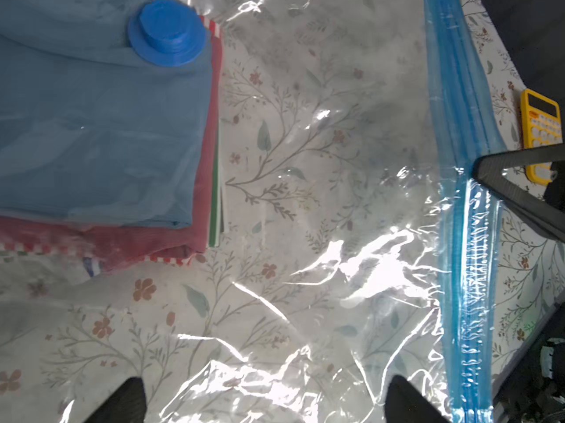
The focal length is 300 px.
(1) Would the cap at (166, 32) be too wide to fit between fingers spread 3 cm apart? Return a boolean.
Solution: True
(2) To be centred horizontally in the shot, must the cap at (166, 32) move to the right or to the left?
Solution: right
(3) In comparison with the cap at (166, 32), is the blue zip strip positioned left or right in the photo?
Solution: right
